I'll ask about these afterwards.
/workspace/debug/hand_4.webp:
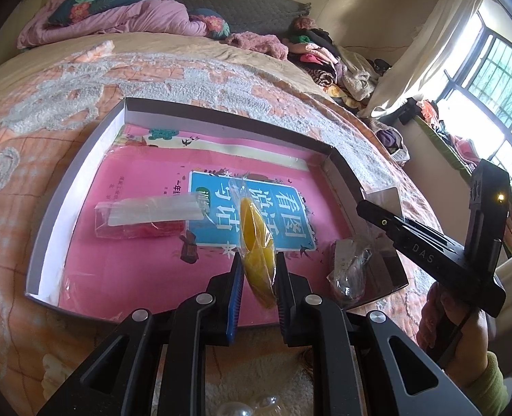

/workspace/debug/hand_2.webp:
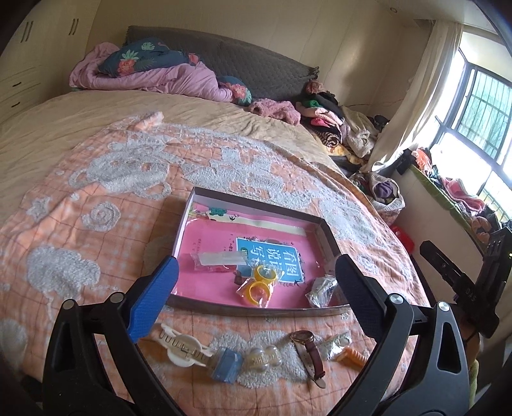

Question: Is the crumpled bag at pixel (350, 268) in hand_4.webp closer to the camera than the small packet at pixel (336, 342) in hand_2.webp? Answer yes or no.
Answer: yes

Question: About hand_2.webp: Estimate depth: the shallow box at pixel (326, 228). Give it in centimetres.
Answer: 43.1 centimeters

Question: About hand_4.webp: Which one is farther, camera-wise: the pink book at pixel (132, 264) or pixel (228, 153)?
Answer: pixel (228, 153)

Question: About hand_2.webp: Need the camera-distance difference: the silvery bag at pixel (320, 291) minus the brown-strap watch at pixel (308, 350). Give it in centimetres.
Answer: 7.8 centimeters

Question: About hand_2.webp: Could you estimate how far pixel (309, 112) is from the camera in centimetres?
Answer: 160.8 centimeters

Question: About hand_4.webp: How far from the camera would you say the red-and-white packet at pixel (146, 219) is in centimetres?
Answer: 12.8 centimeters

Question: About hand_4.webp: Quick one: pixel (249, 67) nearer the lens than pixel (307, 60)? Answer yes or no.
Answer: yes

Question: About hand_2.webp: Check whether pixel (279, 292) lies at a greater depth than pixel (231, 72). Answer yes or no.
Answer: no

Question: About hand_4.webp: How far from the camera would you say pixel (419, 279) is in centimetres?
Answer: 23.8 centimeters

